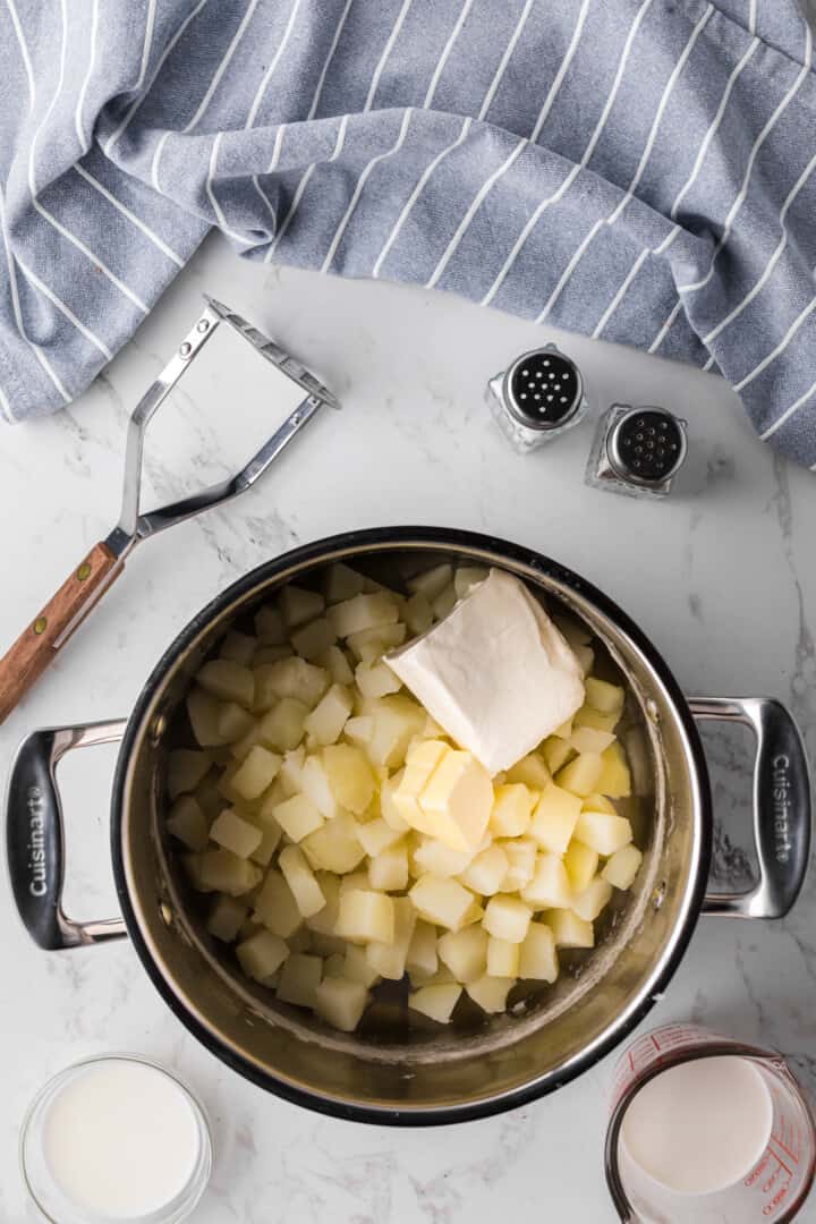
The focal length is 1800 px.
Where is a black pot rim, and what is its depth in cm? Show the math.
Position in the image: (404, 541)
Edges: (380, 1123), (433, 532)
Size in pixels = √((433 - 380)² + (1123 - 532)²) = 593 px
Real size ≈ 24.9 cm
Distance = focal length × real size / size in pixels = 1800 × 24.9 / 593 = 75.6 cm
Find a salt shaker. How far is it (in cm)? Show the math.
Position in the image: (537, 398)
Edges: (507, 438), (569, 357)
Size in pixels = √((569 - 507)² + (438 - 357)²) = 102 px
Real size ≈ 4.6 cm
Distance = focal length × real size / size in pixels = 1800 × 4.6 / 102 = 81.2 cm
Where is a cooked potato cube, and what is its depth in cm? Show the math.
Position in the image: (302, 882)
Edges: (287, 846), (316, 914)
Size in pixels = √((316 - 287)² + (914 - 846)²) = 74 px
Real size ≈ 3.3 cm
Distance = focal length × real size / size in pixels = 1800 × 3.3 / 74 = 80.3 cm
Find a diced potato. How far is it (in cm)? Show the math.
Position in the image: (394, 946)
Edges: (383, 977), (408, 899)
Size in pixels = √((408 - 383)² + (977 - 899)²) = 82 px
Real size ≈ 3.8 cm
Distance = focal length × real size / size in pixels = 1800 × 3.8 / 82 = 83.4 cm
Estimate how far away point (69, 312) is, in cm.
84.5
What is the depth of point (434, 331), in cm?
86.5
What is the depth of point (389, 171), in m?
0.845
